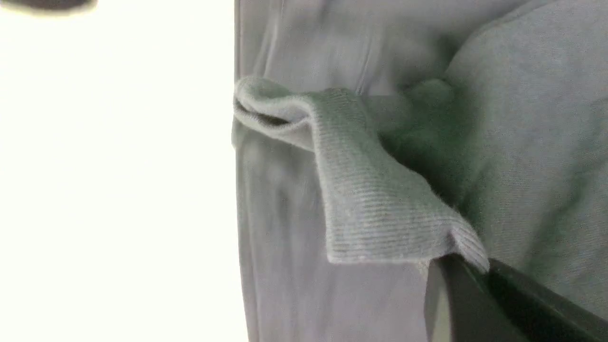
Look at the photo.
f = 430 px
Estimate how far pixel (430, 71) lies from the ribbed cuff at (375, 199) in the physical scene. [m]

0.128

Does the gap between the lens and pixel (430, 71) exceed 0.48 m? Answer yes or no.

no

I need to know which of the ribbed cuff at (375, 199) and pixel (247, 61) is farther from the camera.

pixel (247, 61)

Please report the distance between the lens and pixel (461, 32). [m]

0.208

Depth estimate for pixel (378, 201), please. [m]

0.106

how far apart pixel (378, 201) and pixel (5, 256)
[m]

0.224

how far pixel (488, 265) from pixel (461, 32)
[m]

0.141

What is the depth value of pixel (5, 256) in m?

0.233

